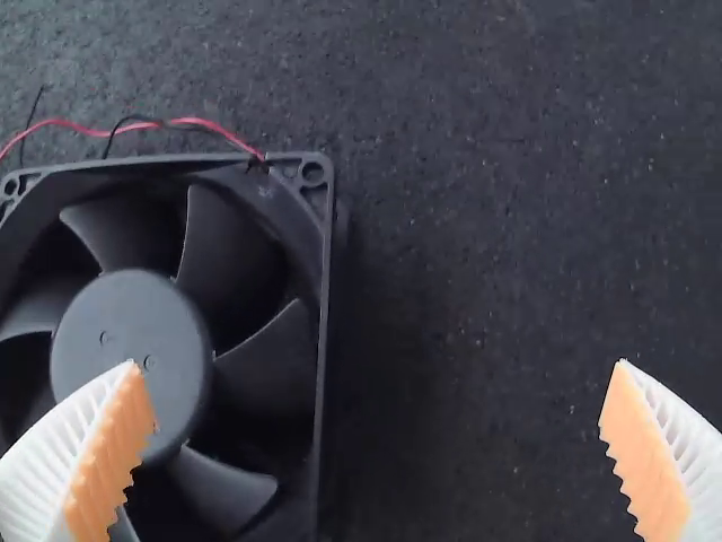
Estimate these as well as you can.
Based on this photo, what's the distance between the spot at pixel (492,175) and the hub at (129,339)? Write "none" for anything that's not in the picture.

About 106 mm.

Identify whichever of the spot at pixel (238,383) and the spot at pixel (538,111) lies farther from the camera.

The spot at pixel (538,111).

